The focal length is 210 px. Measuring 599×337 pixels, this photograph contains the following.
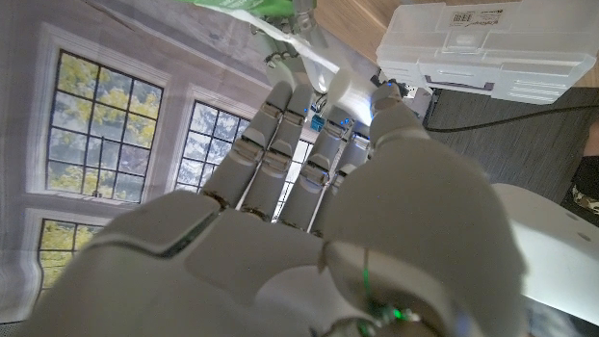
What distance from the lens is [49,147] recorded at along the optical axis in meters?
0.43

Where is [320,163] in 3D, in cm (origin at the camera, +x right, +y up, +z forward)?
(1.2, 0.3, 12.3)

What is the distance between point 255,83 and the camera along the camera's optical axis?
569mm

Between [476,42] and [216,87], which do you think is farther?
[216,87]

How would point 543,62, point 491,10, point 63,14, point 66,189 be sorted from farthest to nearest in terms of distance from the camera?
point 66,189 > point 63,14 > point 491,10 > point 543,62

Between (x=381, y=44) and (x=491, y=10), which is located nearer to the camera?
(x=491, y=10)

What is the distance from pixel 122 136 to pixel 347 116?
1.761ft

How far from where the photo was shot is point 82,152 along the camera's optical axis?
451mm

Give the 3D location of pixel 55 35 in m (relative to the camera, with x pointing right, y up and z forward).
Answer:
(-0.436, 0.220, 0.392)

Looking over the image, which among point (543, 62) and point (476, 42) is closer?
point (543, 62)

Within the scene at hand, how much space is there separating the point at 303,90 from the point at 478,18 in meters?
0.41

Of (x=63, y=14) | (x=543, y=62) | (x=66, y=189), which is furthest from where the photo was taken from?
(x=66, y=189)

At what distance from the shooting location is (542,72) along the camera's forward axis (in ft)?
1.02

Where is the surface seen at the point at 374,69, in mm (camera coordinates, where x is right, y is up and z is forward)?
(265, 322, 769)

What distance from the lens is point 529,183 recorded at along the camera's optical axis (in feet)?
4.49

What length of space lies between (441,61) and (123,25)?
604mm

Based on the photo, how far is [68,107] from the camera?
42.2 cm

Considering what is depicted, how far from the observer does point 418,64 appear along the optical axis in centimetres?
41.1

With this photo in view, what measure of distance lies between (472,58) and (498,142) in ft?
5.21

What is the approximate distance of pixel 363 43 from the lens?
647 mm

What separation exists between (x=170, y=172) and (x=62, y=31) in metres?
0.30

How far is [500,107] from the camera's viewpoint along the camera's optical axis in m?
1.53

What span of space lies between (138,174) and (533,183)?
205.5 cm
